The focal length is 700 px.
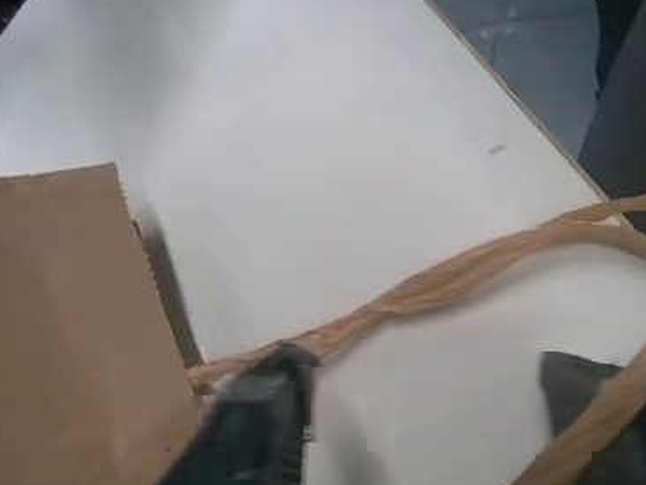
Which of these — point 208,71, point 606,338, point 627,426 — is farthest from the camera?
point 208,71

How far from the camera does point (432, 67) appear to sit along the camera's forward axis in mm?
170

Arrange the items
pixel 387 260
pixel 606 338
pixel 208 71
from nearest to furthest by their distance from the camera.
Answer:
pixel 606 338
pixel 387 260
pixel 208 71

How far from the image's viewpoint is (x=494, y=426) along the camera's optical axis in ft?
0.381

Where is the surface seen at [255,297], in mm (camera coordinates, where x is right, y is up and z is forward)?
(-15, -13, 156)

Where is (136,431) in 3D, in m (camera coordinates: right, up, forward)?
(-0.035, -0.035, 0.129)

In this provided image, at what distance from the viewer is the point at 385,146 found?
163mm

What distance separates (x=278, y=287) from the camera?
0.155 metres

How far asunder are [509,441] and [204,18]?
6.47 inches

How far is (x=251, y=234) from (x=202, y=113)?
0.050 metres

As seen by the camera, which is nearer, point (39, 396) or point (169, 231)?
point (39, 396)

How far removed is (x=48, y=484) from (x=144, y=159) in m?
0.106

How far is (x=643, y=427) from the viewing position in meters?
0.081

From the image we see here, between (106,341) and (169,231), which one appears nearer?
(106,341)

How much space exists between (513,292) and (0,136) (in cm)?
18.5

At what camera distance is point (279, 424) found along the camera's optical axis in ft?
0.285

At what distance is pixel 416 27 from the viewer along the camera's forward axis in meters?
0.179

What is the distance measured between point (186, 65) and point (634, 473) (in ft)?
0.583

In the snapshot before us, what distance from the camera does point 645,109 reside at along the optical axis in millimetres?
307

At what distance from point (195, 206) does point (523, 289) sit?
0.089 meters

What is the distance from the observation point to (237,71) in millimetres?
203

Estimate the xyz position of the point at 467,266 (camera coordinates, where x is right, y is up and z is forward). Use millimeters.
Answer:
(28, -5, 134)

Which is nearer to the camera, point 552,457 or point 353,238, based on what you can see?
point 552,457
